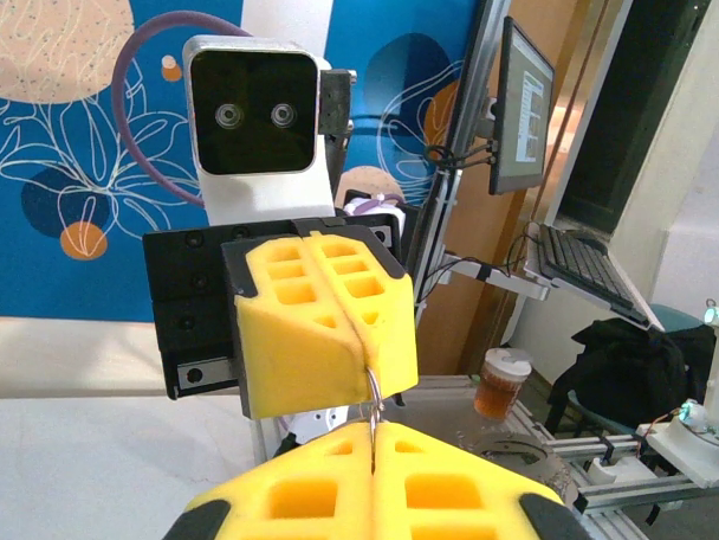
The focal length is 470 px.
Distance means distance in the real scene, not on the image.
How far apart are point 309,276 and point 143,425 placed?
2.363 feet

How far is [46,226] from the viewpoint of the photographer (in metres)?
0.679

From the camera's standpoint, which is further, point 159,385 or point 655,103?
point 655,103

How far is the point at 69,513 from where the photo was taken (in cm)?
57.1

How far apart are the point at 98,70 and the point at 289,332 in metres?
0.667

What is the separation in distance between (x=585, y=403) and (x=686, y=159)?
1.190 m

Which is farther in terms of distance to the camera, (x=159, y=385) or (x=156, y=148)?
(x=159, y=385)

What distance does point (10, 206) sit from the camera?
65.5 centimetres

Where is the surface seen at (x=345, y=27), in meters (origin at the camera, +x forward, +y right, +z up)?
(0.692, -0.020, 0.360)

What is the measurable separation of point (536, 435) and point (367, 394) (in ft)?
3.021

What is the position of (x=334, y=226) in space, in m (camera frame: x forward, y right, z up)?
(0.168, -0.009, 0.015)

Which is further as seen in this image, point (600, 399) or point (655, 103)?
point (655, 103)

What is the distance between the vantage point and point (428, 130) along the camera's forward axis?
79.6 cm

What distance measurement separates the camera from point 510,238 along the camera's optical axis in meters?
1.151

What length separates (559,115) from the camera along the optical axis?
3.439 ft

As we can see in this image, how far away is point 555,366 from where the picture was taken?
2634 millimetres

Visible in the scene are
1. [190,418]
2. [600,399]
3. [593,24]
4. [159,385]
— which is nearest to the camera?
[190,418]

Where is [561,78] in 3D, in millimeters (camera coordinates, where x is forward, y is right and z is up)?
(1020, 447, 423)

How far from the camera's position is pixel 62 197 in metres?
0.670

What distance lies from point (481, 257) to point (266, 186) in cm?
106.0

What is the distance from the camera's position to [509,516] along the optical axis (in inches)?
2.34

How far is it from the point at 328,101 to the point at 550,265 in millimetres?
517

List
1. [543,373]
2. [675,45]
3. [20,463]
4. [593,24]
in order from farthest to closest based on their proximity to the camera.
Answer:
[543,373] → [675,45] → [593,24] → [20,463]
